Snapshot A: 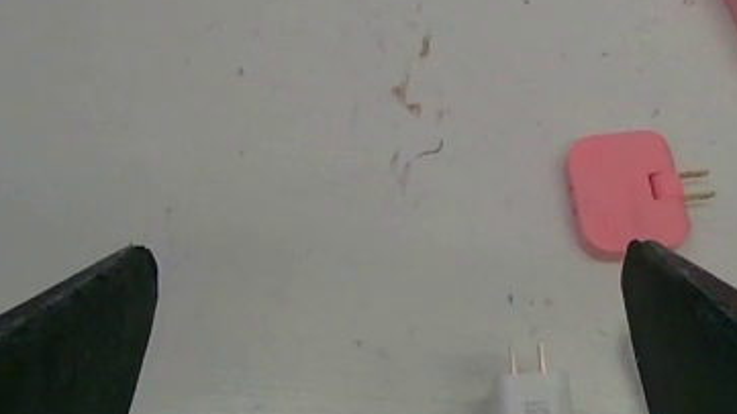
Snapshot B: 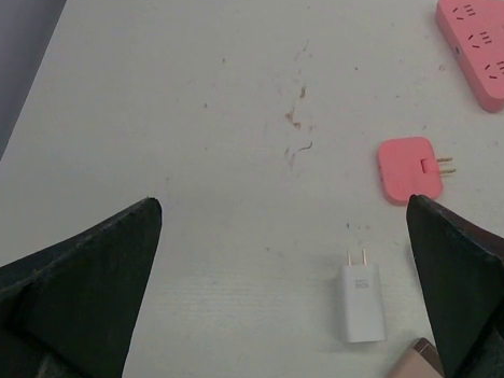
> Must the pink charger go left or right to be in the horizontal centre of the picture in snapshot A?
Left.
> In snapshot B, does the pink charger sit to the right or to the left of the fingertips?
Right.
